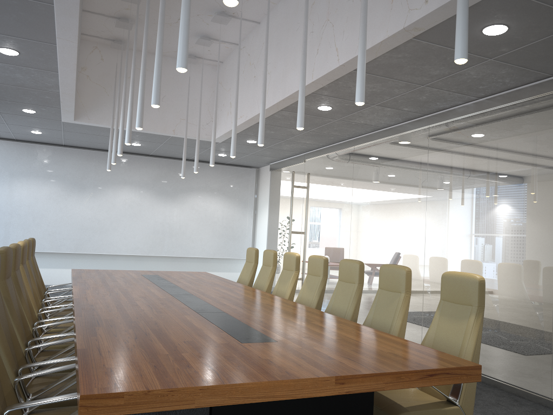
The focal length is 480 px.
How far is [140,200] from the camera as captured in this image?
11.9 metres

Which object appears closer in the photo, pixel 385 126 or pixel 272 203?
pixel 385 126

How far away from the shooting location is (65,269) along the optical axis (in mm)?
11384

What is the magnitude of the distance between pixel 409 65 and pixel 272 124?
3332mm

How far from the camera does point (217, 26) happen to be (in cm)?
784

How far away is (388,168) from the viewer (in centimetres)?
783

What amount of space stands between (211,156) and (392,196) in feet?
9.60

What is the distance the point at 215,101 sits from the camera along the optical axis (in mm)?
7261

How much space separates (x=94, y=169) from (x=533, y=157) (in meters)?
9.53

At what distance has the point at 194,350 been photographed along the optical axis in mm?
2934

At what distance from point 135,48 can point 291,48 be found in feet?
6.57

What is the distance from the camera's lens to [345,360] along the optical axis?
2.89 meters

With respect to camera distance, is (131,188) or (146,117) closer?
(146,117)

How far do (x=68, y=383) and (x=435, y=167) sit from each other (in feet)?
17.9

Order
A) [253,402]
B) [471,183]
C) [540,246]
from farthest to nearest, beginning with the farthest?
[471,183], [540,246], [253,402]

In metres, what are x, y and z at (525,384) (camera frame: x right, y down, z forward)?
(2.73, 1.94, 5.25)

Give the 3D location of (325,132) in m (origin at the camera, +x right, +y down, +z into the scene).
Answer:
(0.86, -1.33, 8.45)

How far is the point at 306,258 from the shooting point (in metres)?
10.3

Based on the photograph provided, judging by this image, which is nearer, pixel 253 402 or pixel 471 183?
pixel 253 402

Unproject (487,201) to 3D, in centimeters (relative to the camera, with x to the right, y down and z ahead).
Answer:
(261, -7, 591)

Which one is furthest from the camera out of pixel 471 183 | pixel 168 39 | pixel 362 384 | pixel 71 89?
pixel 168 39

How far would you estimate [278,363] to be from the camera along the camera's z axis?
2.73 m

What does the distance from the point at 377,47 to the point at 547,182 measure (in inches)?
94.4
